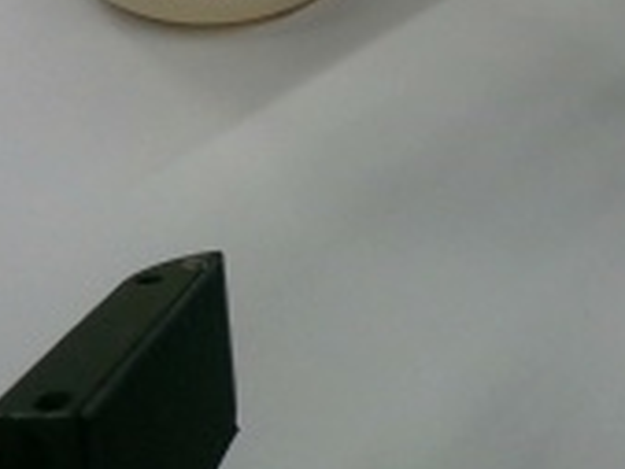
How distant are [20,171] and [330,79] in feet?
0.299

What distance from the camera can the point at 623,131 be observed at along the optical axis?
22.8 centimetres

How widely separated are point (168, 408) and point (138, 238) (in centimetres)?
13.7

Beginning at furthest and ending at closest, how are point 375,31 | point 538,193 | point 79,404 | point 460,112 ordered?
point 375,31, point 460,112, point 538,193, point 79,404

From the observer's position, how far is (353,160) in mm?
228

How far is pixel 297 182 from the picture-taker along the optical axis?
0.737ft

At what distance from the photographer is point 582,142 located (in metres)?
0.226

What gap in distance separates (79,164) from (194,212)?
0.125ft

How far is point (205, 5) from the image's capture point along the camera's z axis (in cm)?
25.4

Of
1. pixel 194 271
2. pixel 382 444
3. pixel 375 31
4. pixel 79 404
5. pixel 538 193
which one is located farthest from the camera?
pixel 375 31

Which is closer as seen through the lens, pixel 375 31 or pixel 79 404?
pixel 79 404

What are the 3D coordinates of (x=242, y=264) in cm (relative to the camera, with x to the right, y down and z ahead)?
(-1.7, 0.7, 20.9)

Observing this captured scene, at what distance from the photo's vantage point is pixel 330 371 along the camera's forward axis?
187 millimetres

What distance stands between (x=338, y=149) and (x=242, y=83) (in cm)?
4.2

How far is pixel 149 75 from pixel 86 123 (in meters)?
0.025

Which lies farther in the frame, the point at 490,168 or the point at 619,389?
the point at 490,168

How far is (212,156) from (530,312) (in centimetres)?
10.0

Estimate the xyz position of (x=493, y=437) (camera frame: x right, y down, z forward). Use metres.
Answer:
(0.040, 0.045, 0.172)

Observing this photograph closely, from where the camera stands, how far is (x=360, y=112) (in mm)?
240

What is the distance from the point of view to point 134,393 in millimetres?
78

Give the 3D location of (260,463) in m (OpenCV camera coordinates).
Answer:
(-0.010, 0.049, 0.174)

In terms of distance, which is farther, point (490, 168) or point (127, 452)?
point (490, 168)

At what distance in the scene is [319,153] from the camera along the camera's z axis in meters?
0.231
